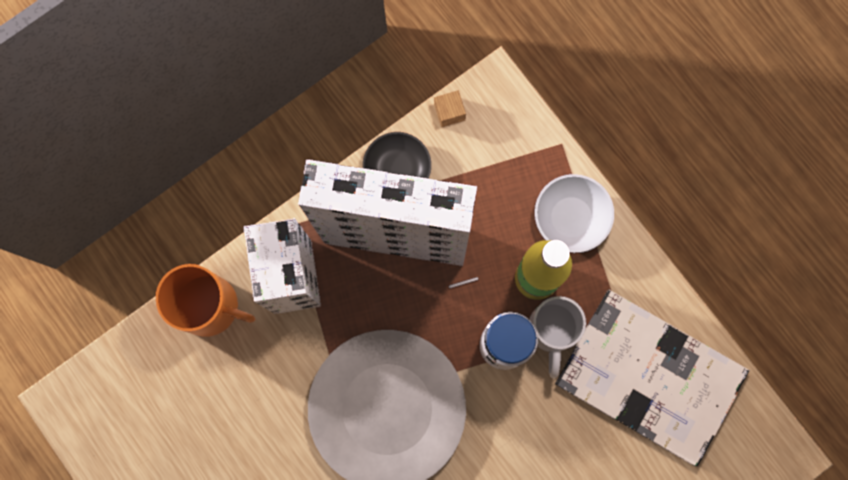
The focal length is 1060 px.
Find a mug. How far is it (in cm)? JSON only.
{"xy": [198, 301], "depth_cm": 144.5}
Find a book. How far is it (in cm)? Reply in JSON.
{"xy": [652, 378], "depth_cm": 140.9}
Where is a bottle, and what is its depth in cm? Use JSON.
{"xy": [543, 269], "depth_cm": 126.7}
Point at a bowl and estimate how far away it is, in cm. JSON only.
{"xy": [398, 155], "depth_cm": 147.3}
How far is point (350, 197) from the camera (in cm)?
118.1
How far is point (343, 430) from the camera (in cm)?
141.3
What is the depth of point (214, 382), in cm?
143.2
